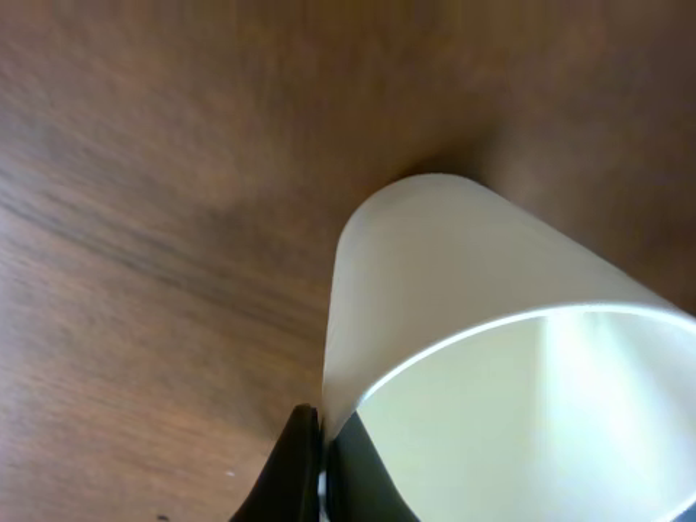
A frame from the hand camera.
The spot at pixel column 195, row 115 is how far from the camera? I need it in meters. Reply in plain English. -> In this image, the depth of the spot at pixel column 195, row 115 is roughly 0.139 metres.
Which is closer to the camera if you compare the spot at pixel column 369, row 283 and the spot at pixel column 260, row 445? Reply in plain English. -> Of the spot at pixel column 369, row 283 and the spot at pixel column 260, row 445, nearest the camera position is the spot at pixel column 369, row 283.
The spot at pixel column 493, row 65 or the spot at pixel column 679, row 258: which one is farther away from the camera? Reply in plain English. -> As for the spot at pixel column 493, row 65 and the spot at pixel column 679, row 258, the farther away is the spot at pixel column 679, row 258.
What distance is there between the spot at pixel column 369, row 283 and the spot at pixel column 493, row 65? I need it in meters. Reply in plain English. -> A string stretched from the spot at pixel column 369, row 283 to the spot at pixel column 493, row 65 would measure 0.079 metres.
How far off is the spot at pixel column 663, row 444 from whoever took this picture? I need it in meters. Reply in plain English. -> The spot at pixel column 663, row 444 lies at roughly 0.111 metres from the camera.
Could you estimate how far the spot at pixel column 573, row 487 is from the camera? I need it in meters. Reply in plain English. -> The camera is separated from the spot at pixel column 573, row 487 by 0.121 metres.
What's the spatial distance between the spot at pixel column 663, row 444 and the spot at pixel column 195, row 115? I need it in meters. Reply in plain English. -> Measured point to point, the spot at pixel column 663, row 444 and the spot at pixel column 195, row 115 are 0.150 metres apart.
